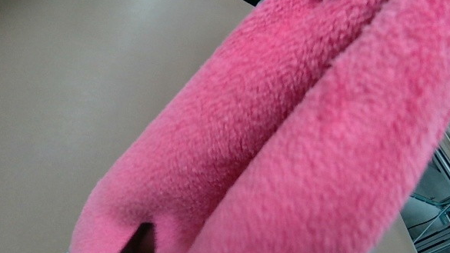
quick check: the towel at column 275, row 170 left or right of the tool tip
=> Right
